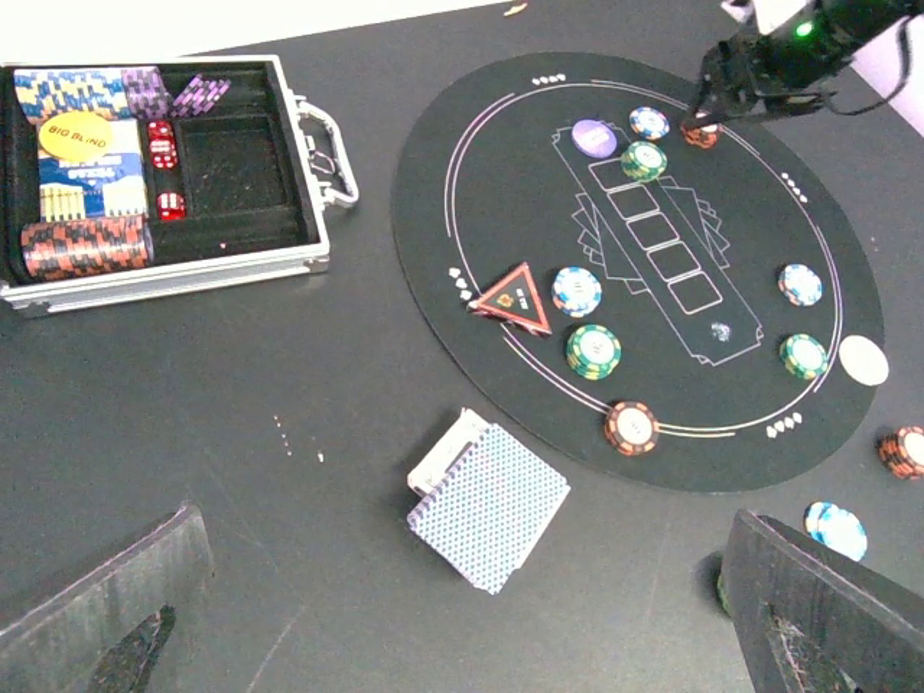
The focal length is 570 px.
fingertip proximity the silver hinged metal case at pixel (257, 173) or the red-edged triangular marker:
red-edged triangular marker
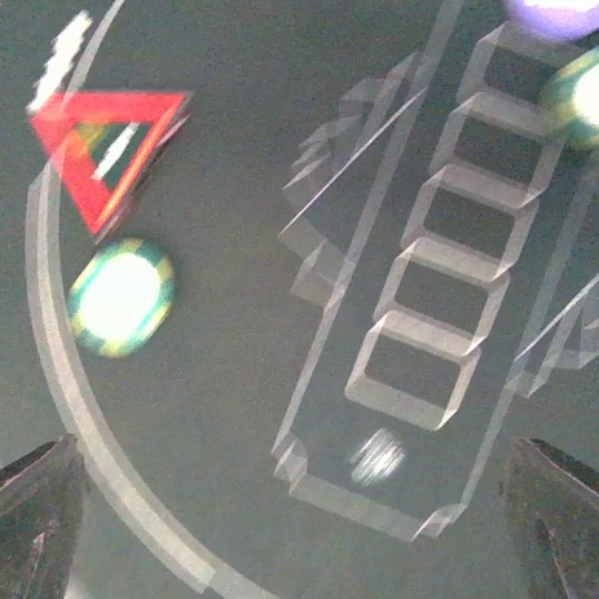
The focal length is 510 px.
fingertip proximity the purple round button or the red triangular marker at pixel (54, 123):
red triangular marker
